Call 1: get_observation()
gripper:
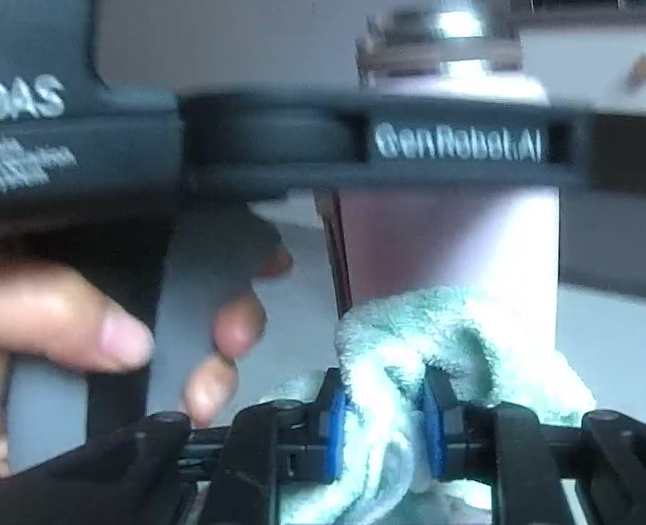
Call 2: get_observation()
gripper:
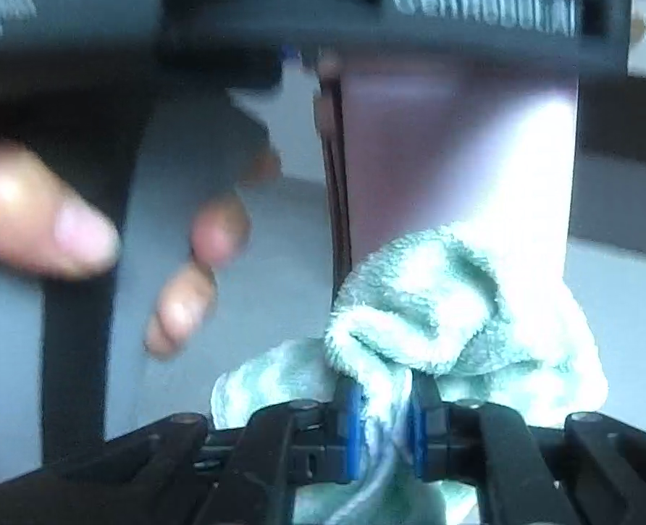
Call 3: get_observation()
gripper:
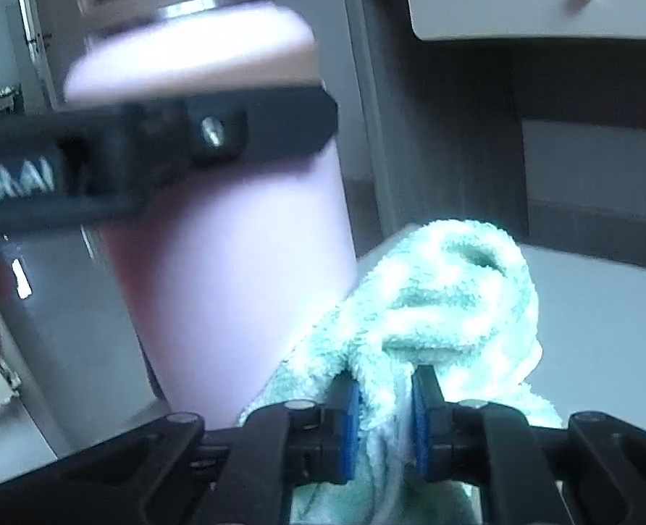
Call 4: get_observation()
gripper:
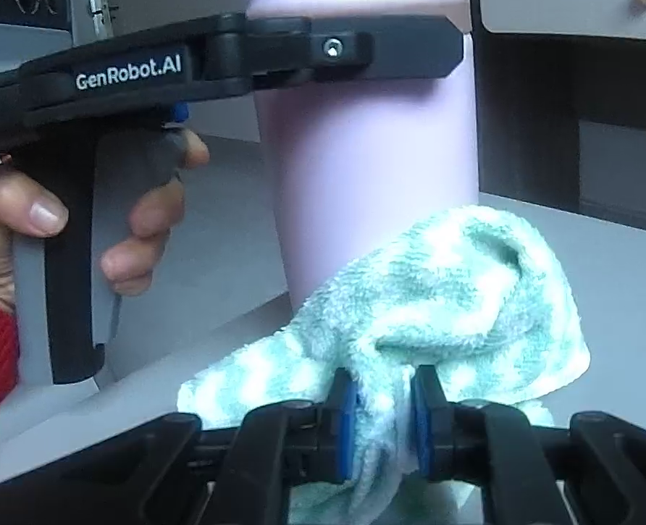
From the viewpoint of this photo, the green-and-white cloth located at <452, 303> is 0.13 metres away.
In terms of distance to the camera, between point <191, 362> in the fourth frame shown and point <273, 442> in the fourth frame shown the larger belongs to point <191, 362> in the fourth frame shown.
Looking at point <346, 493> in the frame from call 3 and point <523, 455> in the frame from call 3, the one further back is point <346, 493> in the frame from call 3.
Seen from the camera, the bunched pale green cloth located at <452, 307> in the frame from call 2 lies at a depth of 0.12 metres.
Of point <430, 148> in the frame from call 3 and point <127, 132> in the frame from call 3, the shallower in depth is point <127, 132> in the frame from call 3.
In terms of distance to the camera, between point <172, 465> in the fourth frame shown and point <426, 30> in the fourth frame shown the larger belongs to point <426, 30> in the fourth frame shown.
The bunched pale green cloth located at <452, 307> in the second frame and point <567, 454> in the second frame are 0.05 metres apart.
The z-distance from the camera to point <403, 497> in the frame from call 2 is 0.12 metres.
